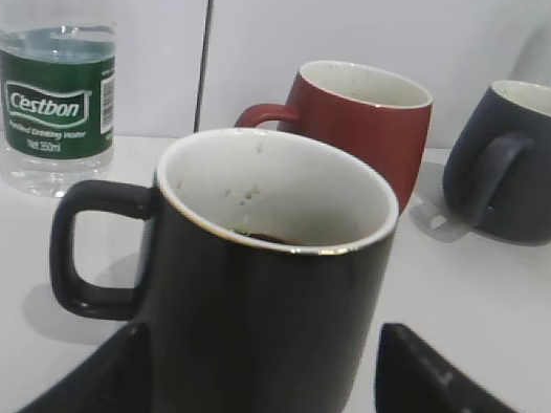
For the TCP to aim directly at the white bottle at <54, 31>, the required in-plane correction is 10.0 cm left and 7.1 cm up.
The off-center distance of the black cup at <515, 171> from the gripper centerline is 15.6 cm right.
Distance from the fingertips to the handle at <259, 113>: 18.6 cm.
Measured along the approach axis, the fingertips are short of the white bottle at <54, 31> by 17.1 cm.
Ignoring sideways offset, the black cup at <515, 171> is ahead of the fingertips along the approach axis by 20.6 cm.
